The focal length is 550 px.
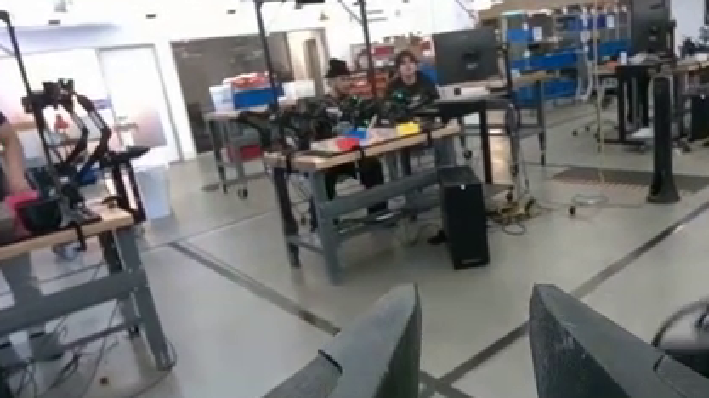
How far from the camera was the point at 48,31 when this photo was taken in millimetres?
5562

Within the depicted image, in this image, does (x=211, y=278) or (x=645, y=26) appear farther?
(x=645, y=26)

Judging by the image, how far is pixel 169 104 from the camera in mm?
5898

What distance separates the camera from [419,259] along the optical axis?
3970 millimetres

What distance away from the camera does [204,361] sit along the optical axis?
3076mm

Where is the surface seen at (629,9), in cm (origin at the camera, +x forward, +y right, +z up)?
(521.1, 274.5, 190.0)

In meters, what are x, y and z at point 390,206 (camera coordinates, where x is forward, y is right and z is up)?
(4.332, 0.293, -0.062)

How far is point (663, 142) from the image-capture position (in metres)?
4.163

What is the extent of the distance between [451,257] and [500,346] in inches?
46.57

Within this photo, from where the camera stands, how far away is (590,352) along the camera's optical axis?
0.072 m

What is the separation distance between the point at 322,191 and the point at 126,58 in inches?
122.25

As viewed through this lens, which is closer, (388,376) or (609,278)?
(388,376)

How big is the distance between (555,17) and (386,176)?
283.6cm

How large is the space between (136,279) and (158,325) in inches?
12.81

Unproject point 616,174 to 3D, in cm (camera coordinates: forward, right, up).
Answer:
(501.2, 251.7, 24.1)

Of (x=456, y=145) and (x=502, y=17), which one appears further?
(x=502, y=17)

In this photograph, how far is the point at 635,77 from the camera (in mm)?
5279

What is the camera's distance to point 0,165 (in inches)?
119.53

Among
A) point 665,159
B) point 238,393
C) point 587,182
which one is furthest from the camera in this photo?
point 587,182

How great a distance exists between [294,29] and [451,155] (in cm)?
223.4

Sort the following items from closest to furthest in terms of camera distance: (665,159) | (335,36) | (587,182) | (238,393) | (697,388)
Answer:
1. (697,388)
2. (238,393)
3. (665,159)
4. (587,182)
5. (335,36)

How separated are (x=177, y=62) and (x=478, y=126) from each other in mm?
3112

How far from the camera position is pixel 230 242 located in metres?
5.182
